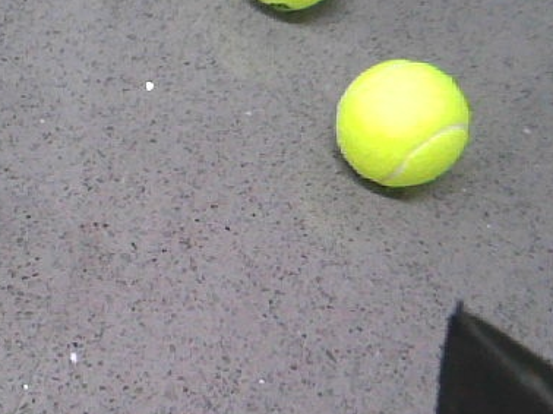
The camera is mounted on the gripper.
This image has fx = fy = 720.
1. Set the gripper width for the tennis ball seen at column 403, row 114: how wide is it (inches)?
2.6
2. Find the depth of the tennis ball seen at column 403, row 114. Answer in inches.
14.1
